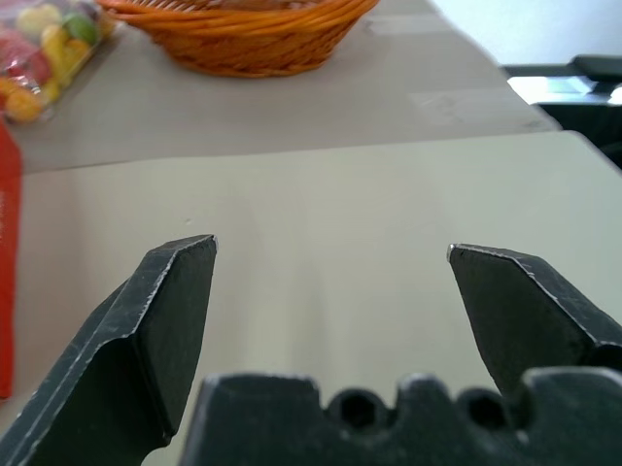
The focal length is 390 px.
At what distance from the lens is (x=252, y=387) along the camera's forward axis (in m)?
0.05

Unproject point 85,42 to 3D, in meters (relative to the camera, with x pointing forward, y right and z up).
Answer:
(0.309, -0.179, 0.152)

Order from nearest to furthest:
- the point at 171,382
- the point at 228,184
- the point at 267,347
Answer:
1. the point at 171,382
2. the point at 267,347
3. the point at 228,184

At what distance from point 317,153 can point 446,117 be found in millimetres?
111

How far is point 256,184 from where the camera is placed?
0.23 metres

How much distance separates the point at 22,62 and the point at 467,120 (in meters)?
0.32

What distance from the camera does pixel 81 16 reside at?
0.30 m

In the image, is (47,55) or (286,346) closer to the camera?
(286,346)

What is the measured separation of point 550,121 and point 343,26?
0.581 feet

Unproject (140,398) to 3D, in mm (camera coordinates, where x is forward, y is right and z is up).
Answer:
(63, -27, -28)

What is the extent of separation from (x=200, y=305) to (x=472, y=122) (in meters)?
0.27

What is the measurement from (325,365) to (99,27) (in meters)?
0.33

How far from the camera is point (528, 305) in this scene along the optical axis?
2.80 inches

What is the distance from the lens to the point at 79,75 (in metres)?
0.32

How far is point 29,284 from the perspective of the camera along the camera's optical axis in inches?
7.30

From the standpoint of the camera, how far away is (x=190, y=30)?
263 mm

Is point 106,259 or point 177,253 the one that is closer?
point 177,253

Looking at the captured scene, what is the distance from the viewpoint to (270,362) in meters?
0.16

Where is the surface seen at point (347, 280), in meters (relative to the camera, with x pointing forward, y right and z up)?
(0.191, 0.020, -0.025)

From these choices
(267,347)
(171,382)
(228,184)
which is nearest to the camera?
(171,382)

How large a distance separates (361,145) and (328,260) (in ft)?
0.34

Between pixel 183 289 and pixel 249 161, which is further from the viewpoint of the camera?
pixel 249 161

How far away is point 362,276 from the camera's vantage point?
193 millimetres
